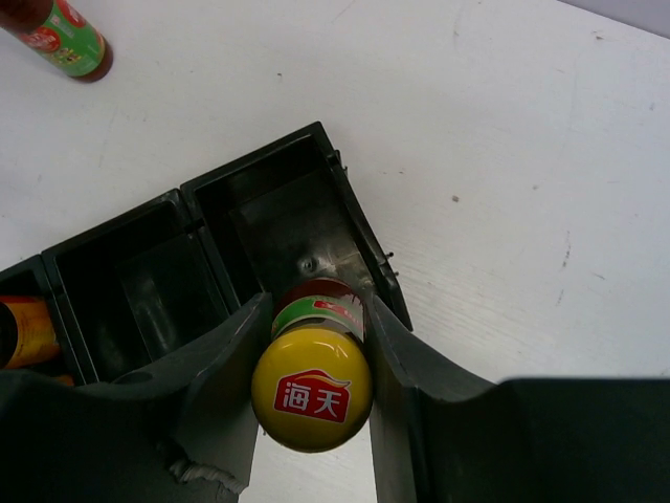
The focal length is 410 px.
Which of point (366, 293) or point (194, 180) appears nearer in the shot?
point (194, 180)

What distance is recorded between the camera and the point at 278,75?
1.309 feet

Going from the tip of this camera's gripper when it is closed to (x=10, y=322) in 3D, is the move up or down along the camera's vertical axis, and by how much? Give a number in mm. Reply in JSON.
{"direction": "down", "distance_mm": 29}

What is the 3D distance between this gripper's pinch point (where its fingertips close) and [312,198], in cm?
24.7

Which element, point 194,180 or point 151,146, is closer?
point 194,180

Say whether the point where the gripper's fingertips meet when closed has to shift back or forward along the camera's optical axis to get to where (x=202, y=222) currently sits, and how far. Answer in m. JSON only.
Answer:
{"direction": "forward", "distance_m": 0.159}

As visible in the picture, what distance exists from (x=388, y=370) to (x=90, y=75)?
0.456 m

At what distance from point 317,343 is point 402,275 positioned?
280 mm

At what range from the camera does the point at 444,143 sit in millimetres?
383

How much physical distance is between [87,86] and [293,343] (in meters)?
0.436

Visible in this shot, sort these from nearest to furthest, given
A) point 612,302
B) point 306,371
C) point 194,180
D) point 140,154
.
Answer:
point 306,371 → point 194,180 → point 612,302 → point 140,154

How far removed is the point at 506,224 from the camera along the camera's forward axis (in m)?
0.373

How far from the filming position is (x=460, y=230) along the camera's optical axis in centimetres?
37.5

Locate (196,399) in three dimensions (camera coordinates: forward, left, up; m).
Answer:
(0.068, 0.023, -0.024)

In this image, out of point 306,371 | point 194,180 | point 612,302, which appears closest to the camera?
point 306,371

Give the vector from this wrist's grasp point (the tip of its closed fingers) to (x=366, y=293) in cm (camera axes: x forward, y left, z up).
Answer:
(22.2, -3.5, -1.6)

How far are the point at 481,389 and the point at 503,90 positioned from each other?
38.8 cm

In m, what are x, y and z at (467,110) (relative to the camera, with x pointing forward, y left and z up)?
(0.385, -0.124, 0.139)

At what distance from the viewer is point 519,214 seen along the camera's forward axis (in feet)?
1.225

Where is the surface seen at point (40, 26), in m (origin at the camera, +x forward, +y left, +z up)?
(0.332, 0.241, 0.189)

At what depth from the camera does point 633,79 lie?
37.7 centimetres

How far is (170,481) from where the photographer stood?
0.063 m

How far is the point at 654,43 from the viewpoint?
0.379 metres

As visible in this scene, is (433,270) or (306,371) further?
(433,270)

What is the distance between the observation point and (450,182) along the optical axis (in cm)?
38.0

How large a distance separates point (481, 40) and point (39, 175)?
0.454m

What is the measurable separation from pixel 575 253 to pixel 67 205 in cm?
48.5
